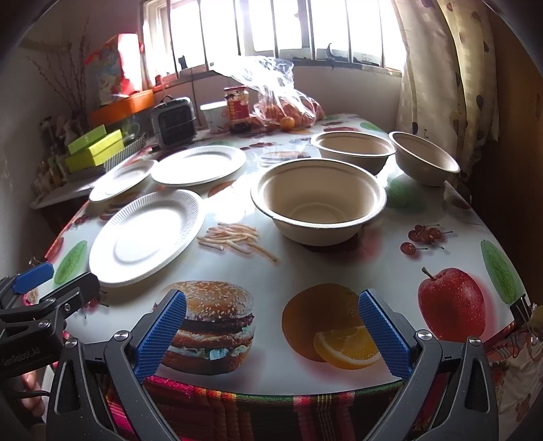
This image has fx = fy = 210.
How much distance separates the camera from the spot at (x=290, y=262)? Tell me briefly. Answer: Its depth is about 7.3 inches.
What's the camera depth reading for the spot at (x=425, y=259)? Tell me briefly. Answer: About 6.5 inches.
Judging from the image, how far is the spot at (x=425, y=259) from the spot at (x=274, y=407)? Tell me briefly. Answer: I get 7.3 inches.
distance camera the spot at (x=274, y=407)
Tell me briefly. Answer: It's about 3.8 inches away.
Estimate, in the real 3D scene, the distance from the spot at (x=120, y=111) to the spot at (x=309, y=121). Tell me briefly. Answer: Best guess: 27.2 inches.
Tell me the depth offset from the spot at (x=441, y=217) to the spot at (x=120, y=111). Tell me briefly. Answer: Around 13.4 inches, I think.
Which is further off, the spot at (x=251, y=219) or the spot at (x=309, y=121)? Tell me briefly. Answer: It would be the spot at (x=309, y=121).
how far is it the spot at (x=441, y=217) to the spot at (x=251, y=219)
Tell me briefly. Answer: That's roughly 9.5 inches.
